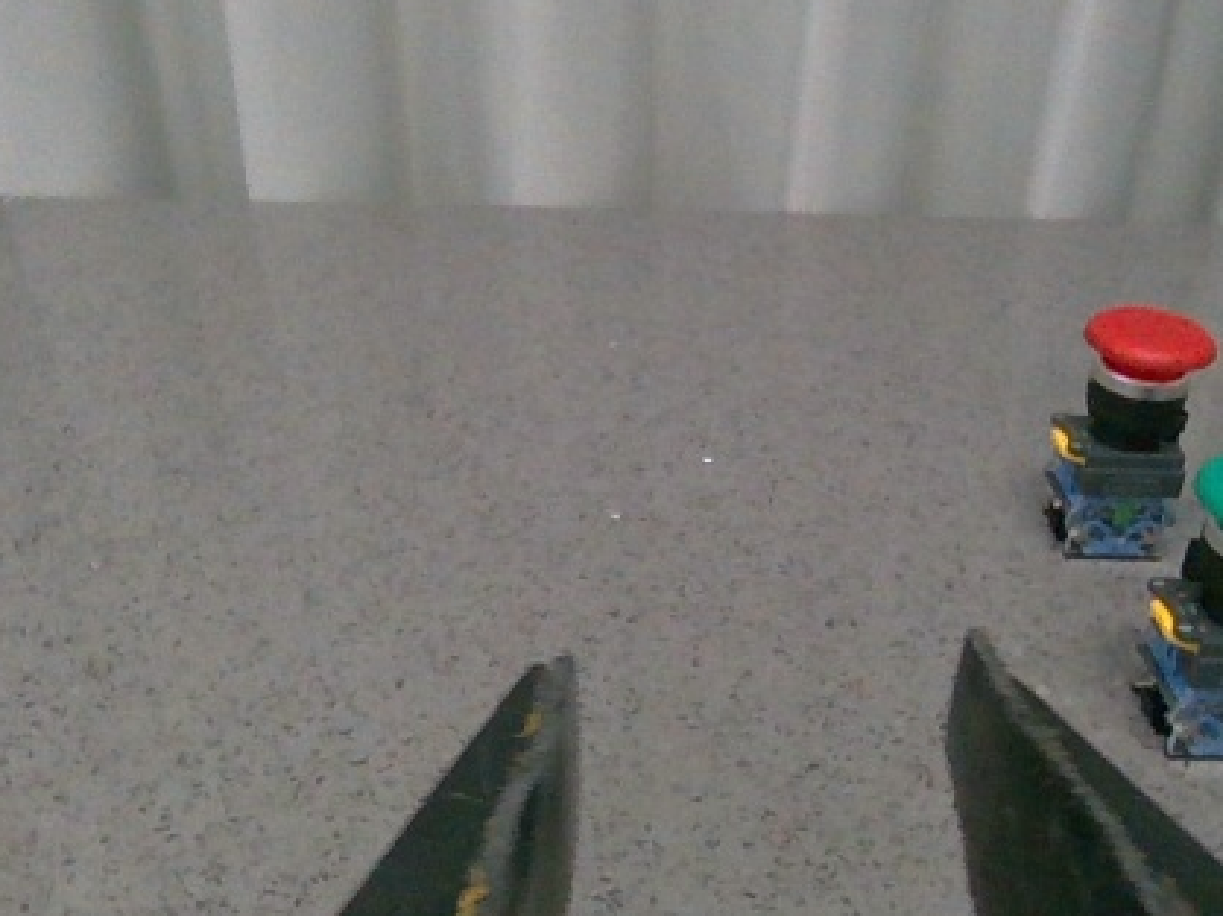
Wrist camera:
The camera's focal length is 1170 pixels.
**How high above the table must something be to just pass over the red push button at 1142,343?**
About 76 millimeters.

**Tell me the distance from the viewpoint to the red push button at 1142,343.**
About 350 millimeters.

